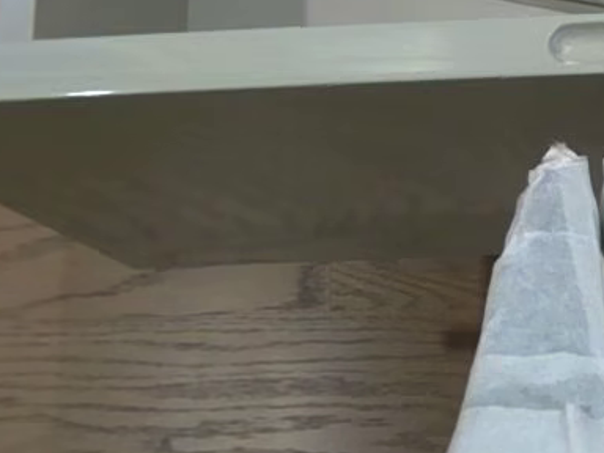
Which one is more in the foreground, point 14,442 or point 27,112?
point 27,112
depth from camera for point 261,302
0.913 m
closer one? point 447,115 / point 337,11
point 447,115
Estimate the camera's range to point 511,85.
0.287 m
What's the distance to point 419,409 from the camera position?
0.857 m
